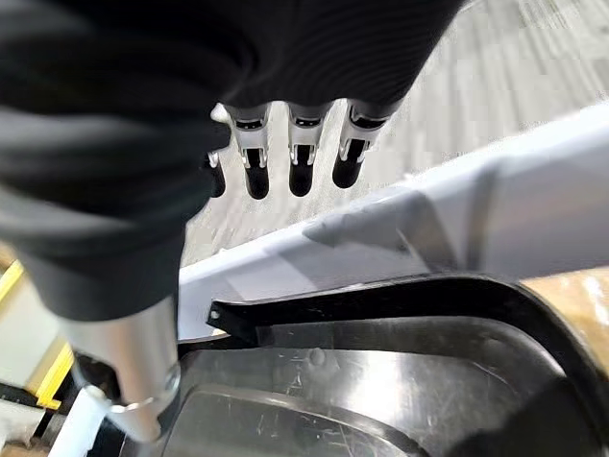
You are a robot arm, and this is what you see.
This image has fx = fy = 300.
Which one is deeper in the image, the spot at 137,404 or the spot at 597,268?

I think the spot at 597,268.

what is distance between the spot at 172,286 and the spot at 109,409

Estimated: 3.5 centimetres.

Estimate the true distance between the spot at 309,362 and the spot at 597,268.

Around 12.2 centimetres, point to point.

